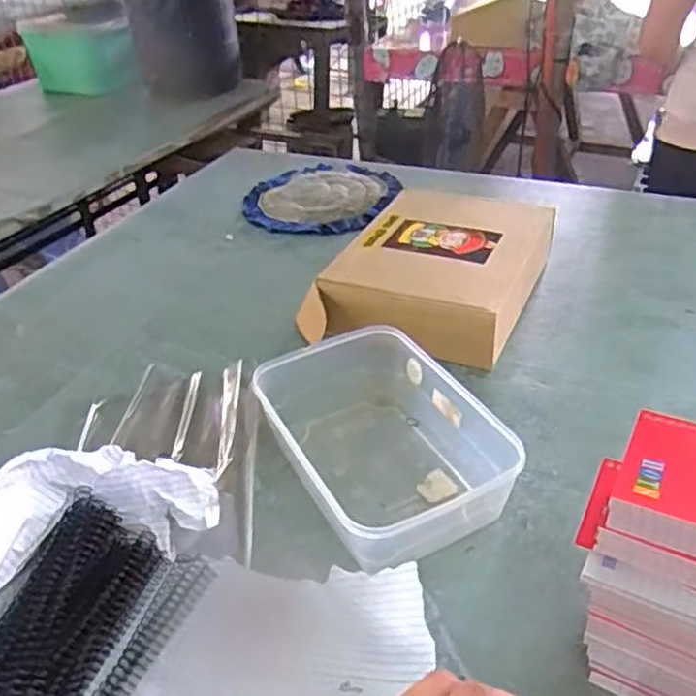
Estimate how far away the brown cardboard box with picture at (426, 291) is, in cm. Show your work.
Endpoints: (317, 275), (525, 308)
Physical size: about 25.2 cm
Size in pixels = sqrt((525 - 317)^2 + (308 - 275)^2) = 211 px
Focal length: about 700 px
Distance from the camera = focal length * physical size / size in pixels = 700 * 25.2 / 211 = 83.6 cm
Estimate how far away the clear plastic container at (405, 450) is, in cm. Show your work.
Endpoints: (331, 337), (460, 540)
Physical size: about 21.2 cm
Size in pixels = sqrt((460 - 331)^2 + (540 - 337)^2) = 241 px
Distance from the camera = focal length * physical size / size in pixels = 700 * 21.2 / 241 = 61.6 cm
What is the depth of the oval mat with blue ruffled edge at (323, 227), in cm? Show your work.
Endpoints: (244, 196), (391, 201)
Physical size: about 23.8 cm
Size in pixels = sqrt((391 - 244)^2 + (201 - 196)^2) = 147 px
Distance from the camera = focal length * physical size / size in pixels = 700 * 23.8 / 147 = 113.3 cm
